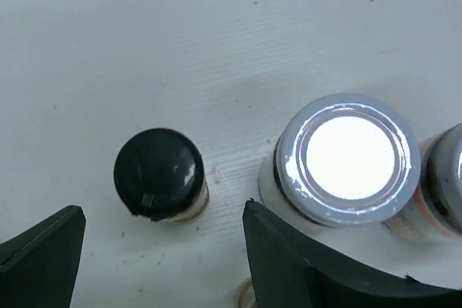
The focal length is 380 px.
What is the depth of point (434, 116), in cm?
26.0
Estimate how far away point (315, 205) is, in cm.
16.8
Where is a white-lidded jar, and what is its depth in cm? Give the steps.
Pixel: (341, 167)
Edge pixels: (286, 129), (402, 206)
Span in pixels = √((402 − 286)² + (206 − 129)²) = 139 px
Real span ≈ 6.0 cm
Depth = focal length × real span ÷ span in pixels = 380 × 6.0 ÷ 139 = 16.4 cm
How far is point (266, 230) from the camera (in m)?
0.113
